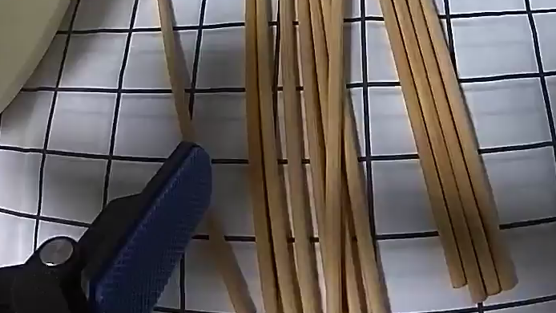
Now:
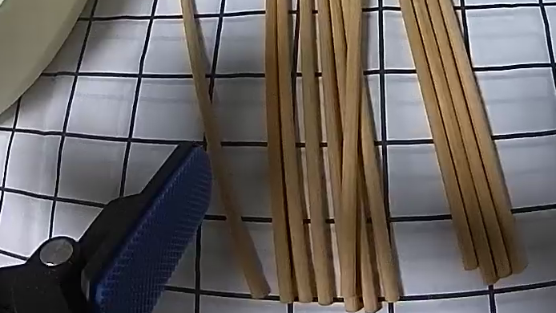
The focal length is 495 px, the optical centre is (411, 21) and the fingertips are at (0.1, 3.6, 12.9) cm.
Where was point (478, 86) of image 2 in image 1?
[464, 98]
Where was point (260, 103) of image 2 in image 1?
[241, 118]
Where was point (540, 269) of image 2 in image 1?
[530, 285]
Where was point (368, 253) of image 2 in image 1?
[353, 271]
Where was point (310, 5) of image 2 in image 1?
[290, 16]
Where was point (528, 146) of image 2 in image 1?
[516, 159]
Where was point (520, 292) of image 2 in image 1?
[510, 309]
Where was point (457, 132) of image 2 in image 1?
[443, 146]
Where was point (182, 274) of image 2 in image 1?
[169, 291]
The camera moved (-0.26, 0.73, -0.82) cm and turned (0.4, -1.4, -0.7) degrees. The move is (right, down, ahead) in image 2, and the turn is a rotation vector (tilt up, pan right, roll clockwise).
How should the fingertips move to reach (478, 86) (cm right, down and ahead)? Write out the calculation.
Match in image 1: (464, 98)
Lens distortion: small
Without the rotation = (464, 98) rotated by (-0.4, 1.4, 0.7) degrees = (475, 102)
Disparity in y = 102 - 86 = 16 px
Pixels from centre = 102 - 21 = 81 px
Depth = (focal length * move down - pixels from centre * move ahead) / disparity = (495 * 0.73 - 81 * (-0.82)) / 16 = (361.35 - (-66.42)) / 16 = 427.77 / 16 = 26.7 cm
Right of the camera = (x - centre x) * depth / focal length = (478 - 411) * 26.7 / 495 = 3.6 cm
Down from the camera = (y - centre y) * depth / focal length = (86 - 21) * 26.7 / 495 = 3.5 cm
From the fingertips = (right, down, depth) - fingertips = (3.6, 3.5, 26.7) - (0.1, 3.6, 12.9) = (3.5, -0.1, 13.8) cm
Between the fingers? no
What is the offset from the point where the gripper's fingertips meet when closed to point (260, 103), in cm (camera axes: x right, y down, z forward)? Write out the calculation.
Match in image 1: (241, 118)
Lens distortion: too large to triangulate
Depth by eye: about 25.0 cm
Right of the camera: about -7.9 cm
Down from the camera: about 4.3 cm
From the fingertips = (right, down, depth) - fingertips = (-7.9, 4.3, 25.0) - (0.1, 3.6, 12.9) = (-8.0, 0.7, 12.1) cm
Between the fingers? no
